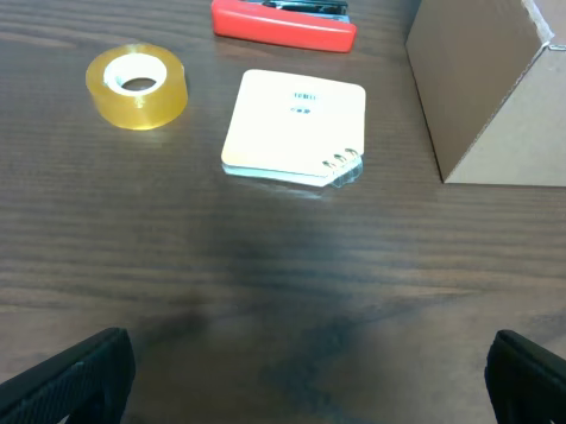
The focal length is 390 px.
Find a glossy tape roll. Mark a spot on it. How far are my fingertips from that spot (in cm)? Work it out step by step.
Where the fingertips would meet: pixel (303, 350), depth ~ 9.5 cm
Glossy tape roll: pixel (136, 108), depth ~ 22.2 cm
Ahead = object depth - fingertip depth = 22.2 - 9.5 = 12.7 cm
Right of the fingertips ~ -9.8 cm
Down from the fingertips ~ -9.5 cm
Distance = sqrt(ahead**2 + right**2 + down**2) = sqrt(12.7**2 + (-9.8)**2 + (-9.5)**2) = 18.6 cm
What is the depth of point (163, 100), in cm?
22.8
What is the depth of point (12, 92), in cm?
23.5
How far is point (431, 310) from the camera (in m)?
0.198
